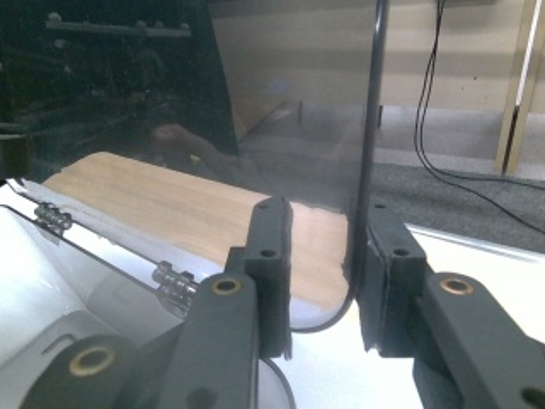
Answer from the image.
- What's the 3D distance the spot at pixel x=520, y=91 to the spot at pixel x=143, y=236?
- approx. 1.250 meters
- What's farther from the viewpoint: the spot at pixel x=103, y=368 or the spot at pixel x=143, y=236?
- the spot at pixel x=143, y=236
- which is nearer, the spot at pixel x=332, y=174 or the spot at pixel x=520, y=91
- the spot at pixel x=332, y=174
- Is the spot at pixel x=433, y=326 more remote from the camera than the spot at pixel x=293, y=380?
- no
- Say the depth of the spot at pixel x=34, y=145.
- approx. 0.208 meters
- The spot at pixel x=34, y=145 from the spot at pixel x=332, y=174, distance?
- approx. 0.191 meters
